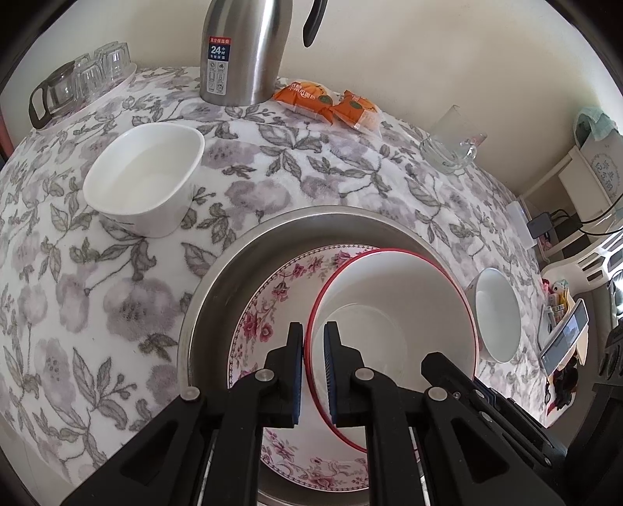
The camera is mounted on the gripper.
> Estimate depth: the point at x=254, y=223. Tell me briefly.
Close to 8.8 inches.
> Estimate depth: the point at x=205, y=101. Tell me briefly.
Close to 11.1 inches.
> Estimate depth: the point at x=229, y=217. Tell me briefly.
Close to 8.7 inches.
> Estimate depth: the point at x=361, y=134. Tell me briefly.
Close to 12.7 inches.
